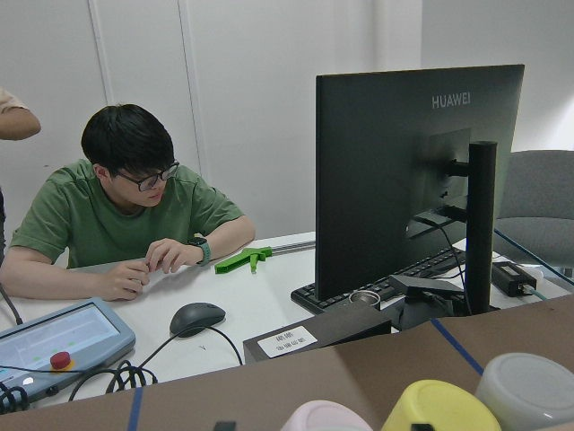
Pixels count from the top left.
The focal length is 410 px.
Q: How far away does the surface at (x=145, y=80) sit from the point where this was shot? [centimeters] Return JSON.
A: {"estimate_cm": 214.2}
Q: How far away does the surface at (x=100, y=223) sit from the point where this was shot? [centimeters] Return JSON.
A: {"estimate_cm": 110.3}
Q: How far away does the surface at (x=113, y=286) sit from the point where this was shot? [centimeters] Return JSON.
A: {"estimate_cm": 90.4}
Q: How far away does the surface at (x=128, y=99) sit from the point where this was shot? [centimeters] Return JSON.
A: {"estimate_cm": 214.6}
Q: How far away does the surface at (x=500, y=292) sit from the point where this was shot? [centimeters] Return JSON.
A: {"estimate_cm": 85.3}
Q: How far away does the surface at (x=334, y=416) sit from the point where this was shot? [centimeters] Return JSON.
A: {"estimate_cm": 24.0}
